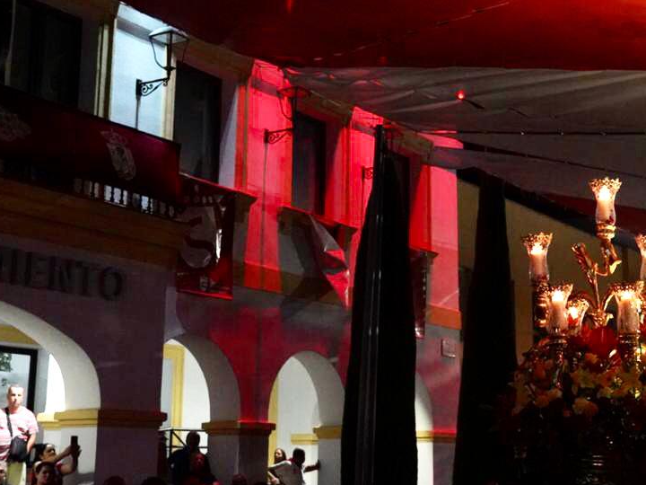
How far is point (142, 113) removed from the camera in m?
14.0

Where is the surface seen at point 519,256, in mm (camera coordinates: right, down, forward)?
(3460, 245, 21447)

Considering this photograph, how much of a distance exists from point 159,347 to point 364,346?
4.32 meters

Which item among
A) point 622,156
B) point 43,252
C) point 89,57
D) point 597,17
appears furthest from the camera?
point 89,57

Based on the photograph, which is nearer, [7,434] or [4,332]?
[7,434]

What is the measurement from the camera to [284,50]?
6.85 m

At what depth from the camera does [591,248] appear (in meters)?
21.2

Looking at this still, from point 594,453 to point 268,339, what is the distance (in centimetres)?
1000

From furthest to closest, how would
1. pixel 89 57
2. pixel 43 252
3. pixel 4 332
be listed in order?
1. pixel 4 332
2. pixel 89 57
3. pixel 43 252

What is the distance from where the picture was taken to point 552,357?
18.4 ft

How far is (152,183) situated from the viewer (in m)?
12.3

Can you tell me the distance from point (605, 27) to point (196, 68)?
941cm

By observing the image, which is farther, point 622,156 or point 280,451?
point 280,451

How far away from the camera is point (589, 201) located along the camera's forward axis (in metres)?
10.7

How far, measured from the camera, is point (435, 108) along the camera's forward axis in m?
7.79

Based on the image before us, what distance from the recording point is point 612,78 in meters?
7.12

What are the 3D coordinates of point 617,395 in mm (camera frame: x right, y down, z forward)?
(1259, 653, 5223)

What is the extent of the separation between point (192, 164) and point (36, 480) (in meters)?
5.34

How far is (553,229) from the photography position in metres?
21.9

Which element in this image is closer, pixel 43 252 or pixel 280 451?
pixel 43 252

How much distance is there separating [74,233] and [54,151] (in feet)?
2.75

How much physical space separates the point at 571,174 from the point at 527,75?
2318 mm

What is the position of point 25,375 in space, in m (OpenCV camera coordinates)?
(-3.97, 1.77, 16.80)
